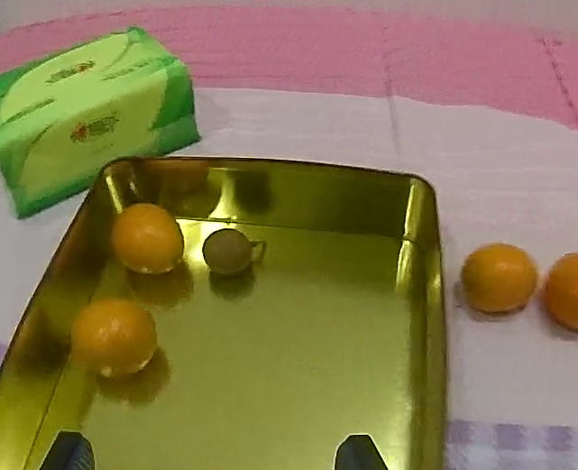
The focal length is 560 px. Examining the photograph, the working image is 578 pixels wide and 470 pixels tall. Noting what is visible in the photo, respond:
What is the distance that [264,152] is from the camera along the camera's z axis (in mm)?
366

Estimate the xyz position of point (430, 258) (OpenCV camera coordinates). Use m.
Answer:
(0.068, 0.010, 0.262)

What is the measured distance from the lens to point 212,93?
419mm

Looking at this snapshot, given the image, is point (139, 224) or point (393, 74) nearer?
point (139, 224)

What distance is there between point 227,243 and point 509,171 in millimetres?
198

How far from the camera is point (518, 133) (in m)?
0.379

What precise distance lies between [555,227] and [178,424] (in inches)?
9.79

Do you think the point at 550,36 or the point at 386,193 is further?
the point at 550,36

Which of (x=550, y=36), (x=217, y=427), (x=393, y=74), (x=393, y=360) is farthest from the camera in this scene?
(x=550, y=36)

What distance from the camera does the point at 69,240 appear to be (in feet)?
0.835

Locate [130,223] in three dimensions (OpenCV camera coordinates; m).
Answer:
(-0.082, -0.007, 0.279)

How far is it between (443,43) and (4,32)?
469 millimetres

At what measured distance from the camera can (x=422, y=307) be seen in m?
0.277

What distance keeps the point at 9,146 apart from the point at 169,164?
10.1 cm

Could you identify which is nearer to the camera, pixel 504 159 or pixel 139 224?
pixel 139 224

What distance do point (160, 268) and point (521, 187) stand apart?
0.232m

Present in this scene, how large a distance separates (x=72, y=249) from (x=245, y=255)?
8.8 centimetres

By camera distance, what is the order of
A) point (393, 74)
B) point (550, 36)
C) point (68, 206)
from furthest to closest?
point (550, 36)
point (393, 74)
point (68, 206)

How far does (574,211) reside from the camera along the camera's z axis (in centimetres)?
32.8

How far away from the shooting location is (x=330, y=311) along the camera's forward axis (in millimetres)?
278

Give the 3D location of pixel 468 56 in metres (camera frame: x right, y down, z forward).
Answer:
(0.158, -0.156, 0.449)

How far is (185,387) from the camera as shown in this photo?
0.250m

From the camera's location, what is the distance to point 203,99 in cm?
41.3
